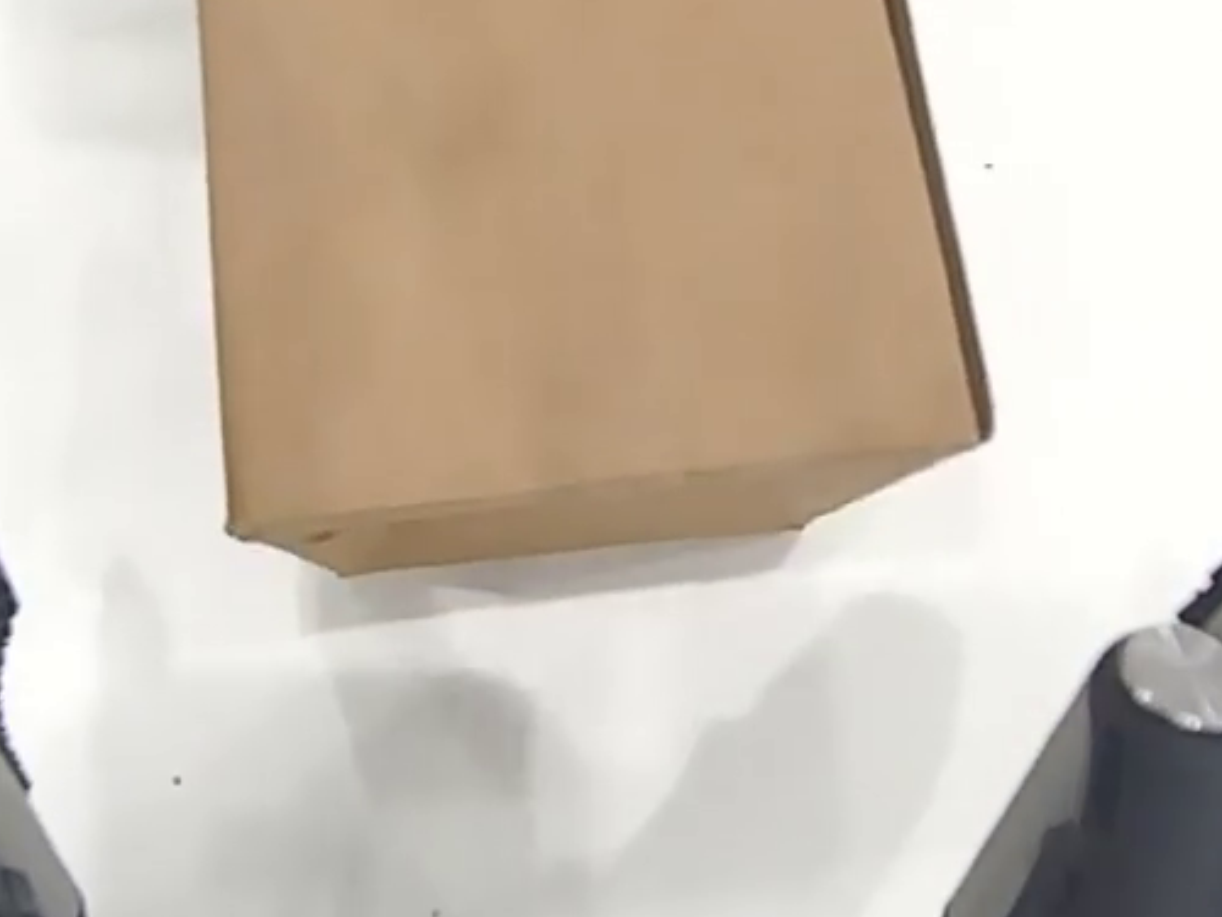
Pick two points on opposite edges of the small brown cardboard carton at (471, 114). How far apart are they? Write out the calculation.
Real span ~ 8.0 cm
Opposite edges: (207, 132), (919, 85)
Span in the image = sqrt((919 - 207)**2 + (132 - 85)**2) = 714 px
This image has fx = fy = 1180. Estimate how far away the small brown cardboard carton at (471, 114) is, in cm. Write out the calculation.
Distance from the camera = focal length * real span / span in the image = 1180 * 8.0 / 714 = 13.2 cm
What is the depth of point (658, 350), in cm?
12.3
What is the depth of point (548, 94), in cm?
13.0
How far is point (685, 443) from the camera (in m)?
0.121
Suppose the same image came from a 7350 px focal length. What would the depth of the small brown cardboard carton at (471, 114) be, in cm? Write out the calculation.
Distance from the camera = focal length * real span / span in the image = 7350 * 8.0 / 714 = 82.4 cm
